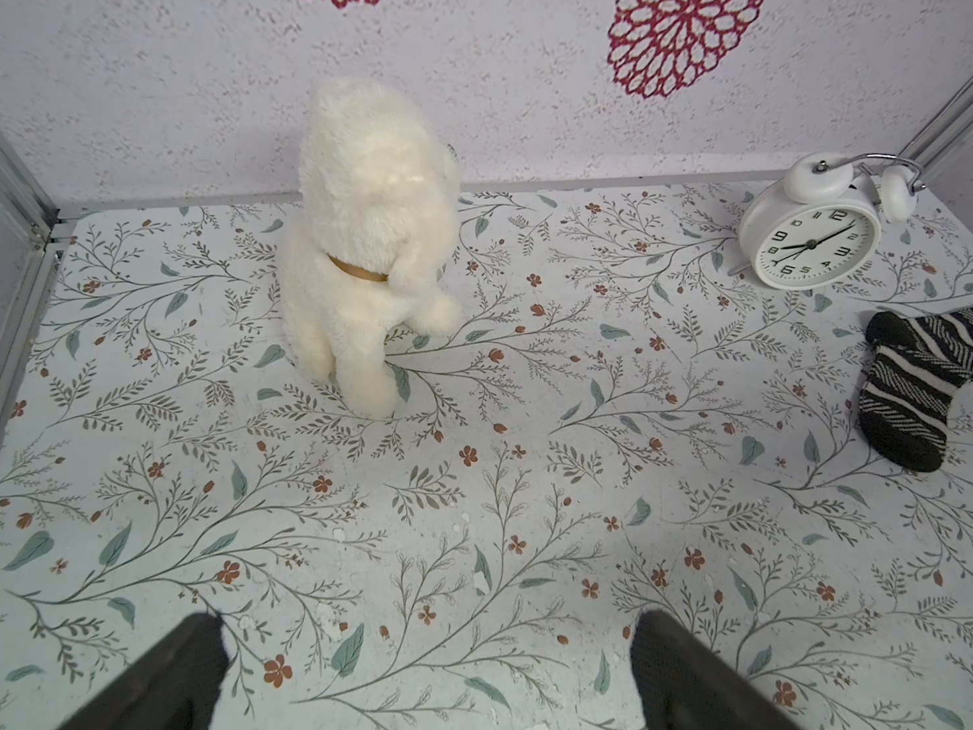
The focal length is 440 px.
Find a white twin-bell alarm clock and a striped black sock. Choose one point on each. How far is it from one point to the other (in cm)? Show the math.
White twin-bell alarm clock: pixel (811, 224), depth ≈ 43.5 cm
Striped black sock: pixel (943, 351), depth ≈ 47.4 cm
Difference across the image ≈ 20.8 cm
Depth difference = 47.4 − 43.5 = 3.9 cm
Total distance = √(difference across the image² + depth difference²) = √(20.8² + 3.9²) = 21.2 cm
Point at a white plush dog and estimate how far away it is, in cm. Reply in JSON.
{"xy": [370, 241], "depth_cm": 27.8}
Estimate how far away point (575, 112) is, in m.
0.527
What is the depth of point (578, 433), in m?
0.406
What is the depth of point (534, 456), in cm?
39.2
